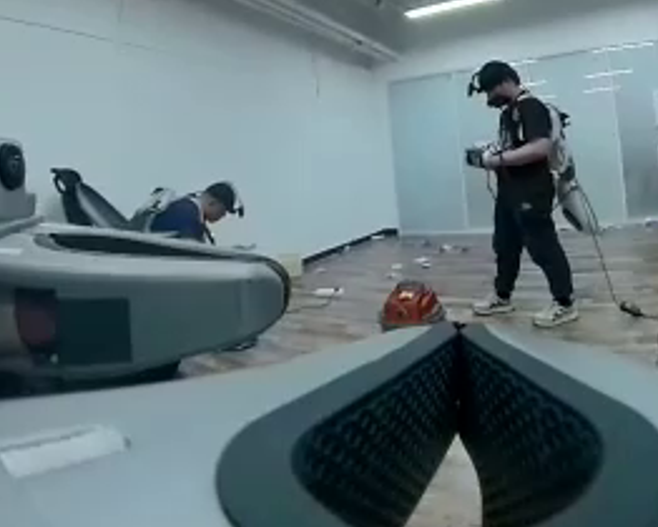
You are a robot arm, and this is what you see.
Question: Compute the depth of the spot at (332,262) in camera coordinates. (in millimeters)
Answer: 4515 millimeters

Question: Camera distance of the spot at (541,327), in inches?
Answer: 79.6 inches

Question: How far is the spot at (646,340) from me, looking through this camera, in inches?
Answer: 59.5 inches

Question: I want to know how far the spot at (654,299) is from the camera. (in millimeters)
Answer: 1843 millimeters

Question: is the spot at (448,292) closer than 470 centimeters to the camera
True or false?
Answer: True

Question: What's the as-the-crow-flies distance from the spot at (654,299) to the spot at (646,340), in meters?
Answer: 0.557 meters

